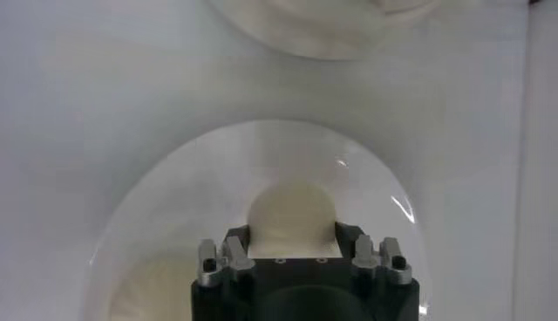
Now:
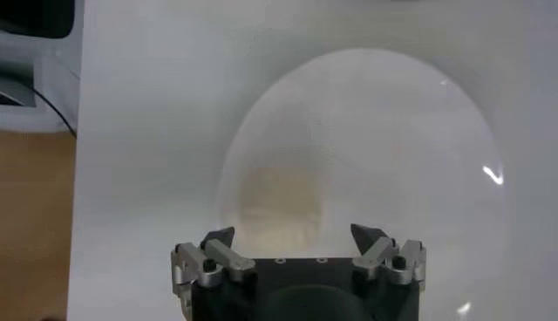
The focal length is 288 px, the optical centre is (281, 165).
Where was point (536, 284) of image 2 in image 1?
out of view
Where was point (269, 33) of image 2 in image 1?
[167, 96]
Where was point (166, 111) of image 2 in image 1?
[28, 190]
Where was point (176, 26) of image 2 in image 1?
[46, 87]
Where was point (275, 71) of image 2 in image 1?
[172, 141]
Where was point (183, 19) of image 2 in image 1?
[56, 79]
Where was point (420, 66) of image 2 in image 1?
[349, 135]
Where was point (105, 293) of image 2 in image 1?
out of view
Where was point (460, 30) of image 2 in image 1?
[397, 94]
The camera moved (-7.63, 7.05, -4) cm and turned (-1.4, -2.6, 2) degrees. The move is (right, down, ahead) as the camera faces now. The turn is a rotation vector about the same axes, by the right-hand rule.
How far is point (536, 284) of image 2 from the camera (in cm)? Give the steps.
In image 1: out of view, so can't triangulate
Depth by eye ≈ 35.2 cm
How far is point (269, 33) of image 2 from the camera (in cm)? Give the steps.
In image 1: (167, 96)
Lens distortion: small
Corrected for the turn = (167, 96) rotated by (1.4, 2.6, -2) degrees = (179, 94)
Shift in x = 179 - 269 = -90 px
Pixels from centre = 179 - 281 = -102 px
Depth = (focal length · move right - pixels from centre · move ahead) / shift = (288 · (-7.63) - (-102) · (-4)) / (-90) = (-2197.44 - 408) / (-90) = -2605.44 / (-90) = 28.9 cm
